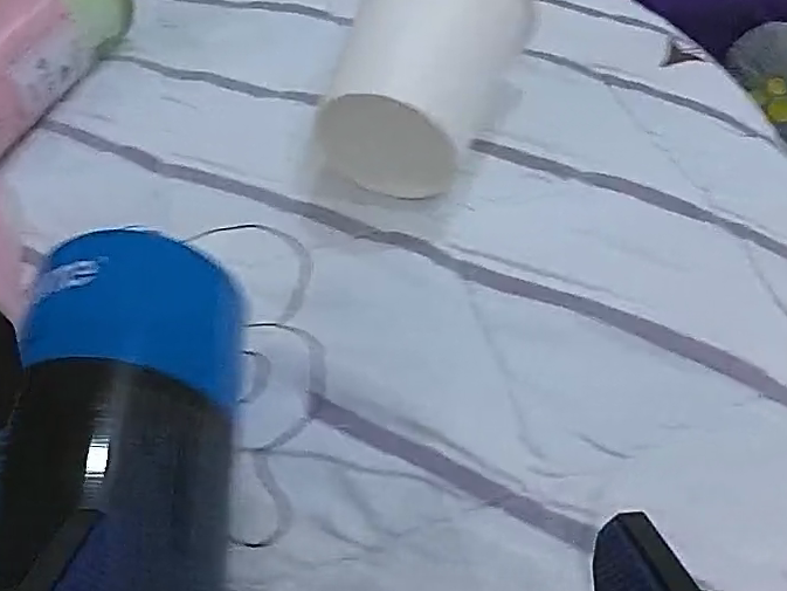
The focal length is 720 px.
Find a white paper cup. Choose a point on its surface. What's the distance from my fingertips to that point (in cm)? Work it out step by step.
Where the fingertips would meet: pixel (362, 532), depth ≈ 12.9 cm
White paper cup: pixel (442, 26), depth ≈ 23.4 cm
Ahead = object depth - fingertip depth = 23.4 - 12.9 = 10.5 cm
Right of the fingertips ≈ 2.9 cm
Down from the fingertips ≈ -14.3 cm
Total distance = √(ahead² + right² + down²) = √(10.5² + 2.9² + (-14.3)²) = 18.0 cm
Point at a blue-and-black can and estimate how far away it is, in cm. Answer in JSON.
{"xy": [131, 342], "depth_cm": 16.1}
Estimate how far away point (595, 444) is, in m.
0.19
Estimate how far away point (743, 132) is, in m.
0.26
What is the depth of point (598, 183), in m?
0.25
